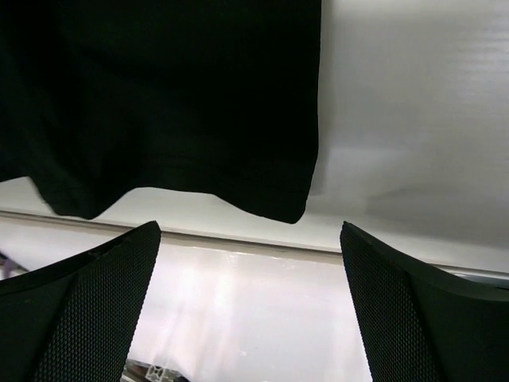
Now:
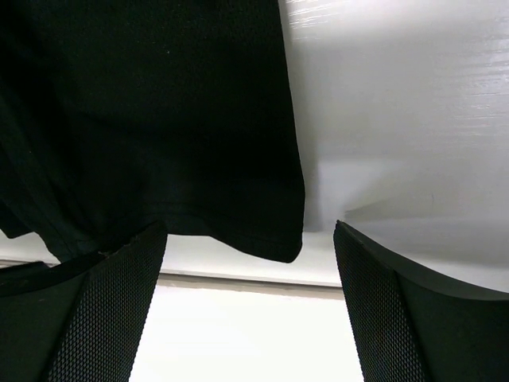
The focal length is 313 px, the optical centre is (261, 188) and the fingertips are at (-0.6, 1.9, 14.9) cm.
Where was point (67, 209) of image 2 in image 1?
[61, 155]
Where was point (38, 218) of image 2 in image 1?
[30, 161]
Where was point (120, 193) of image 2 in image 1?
[118, 142]
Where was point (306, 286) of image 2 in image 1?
[300, 249]
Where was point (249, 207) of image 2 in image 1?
[256, 166]
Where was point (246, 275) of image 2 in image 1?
[240, 236]
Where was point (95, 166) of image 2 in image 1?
[92, 110]
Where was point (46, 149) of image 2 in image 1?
[38, 85]
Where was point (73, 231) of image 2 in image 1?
[67, 178]
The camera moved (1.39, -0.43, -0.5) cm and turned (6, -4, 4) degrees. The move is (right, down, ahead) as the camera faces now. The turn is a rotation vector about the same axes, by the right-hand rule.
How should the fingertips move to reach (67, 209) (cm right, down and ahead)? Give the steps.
Match in image 1: (61, 155)
Lens distortion: small
With the camera's turn undone = (61, 155) rotated by (-6, 4, -4) degrees = (90, 201)
Shift in x = 90 − 67 = 23 px
Pixels from centre = 90 − 261 = -171 px
Depth = (focal length × move right − pixels from centre × move ahead) / shift = (313 × 1.39 − (-171) × (-0.5)) / 23 = (435.07 − 85.5) / 23 = 349.57 / 23 = 15.2 cm
Right of the camera = (x − centre x) × depth / focal length = (67 − 261) × 15.2 / 313 = -9.4 cm
Down from the camera = (y − centre y) × depth / focal length = (209 − 188) × 15.2 / 313 = 1.0 cm
Offset = (right, down, depth) − fingertips = (-9.4, 1.0, 15.2) − (-0.6, 1.9, 14.9) = (-8.8, -0.9, 0.3) cm
Between the fingers? no
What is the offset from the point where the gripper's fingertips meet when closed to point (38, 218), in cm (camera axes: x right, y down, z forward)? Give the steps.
Match in image 1: (30, 161)
Lens distortion: small
With the camera's turn undone = (30, 161) rotated by (-6, 4, -4) degrees = (62, 209)
Shift in x = 62 − 38 = 24 px
Pixels from centre = 62 − 261 = -199 px
Depth = (focal length × move right − pixels from centre × move ahead) / shift = (313 × 1.39 − (-199) × (-0.5)) / 24 = (435.07 − 99.5) / 24 = 335.57 / 24 = 14.0 cm
Right of the camera = (x − centre x) × depth / focal length = (38 − 261) × 14.0 / 313 = -10.0 cm
Down from the camera = (y − centre y) × depth / focal length = (218 − 188) × 14.0 / 313 = 1.3 cm
Offset = (right, down, depth) − fingertips = (-10.0, 1.3, 14.0) − (-0.6, 1.9, 14.9) = (-9.4, -0.6, -0.9) cm
Between the fingers? no
